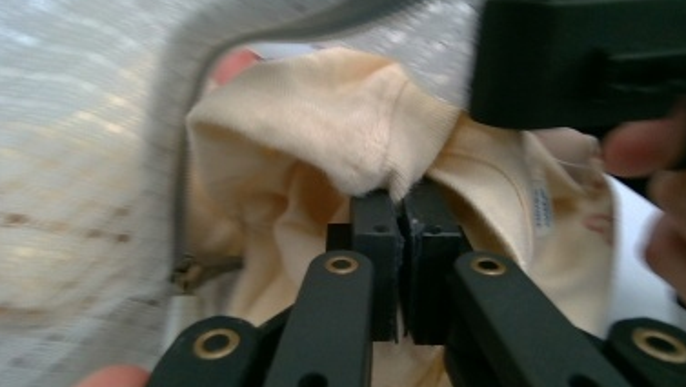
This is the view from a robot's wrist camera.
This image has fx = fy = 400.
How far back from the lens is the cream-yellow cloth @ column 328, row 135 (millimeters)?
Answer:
102
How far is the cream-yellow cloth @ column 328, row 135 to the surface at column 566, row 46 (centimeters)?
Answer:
5.8
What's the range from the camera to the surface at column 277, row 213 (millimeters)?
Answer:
150
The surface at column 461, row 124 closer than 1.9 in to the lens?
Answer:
no
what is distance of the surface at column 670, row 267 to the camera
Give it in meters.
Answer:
0.127
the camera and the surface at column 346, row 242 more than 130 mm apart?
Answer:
no
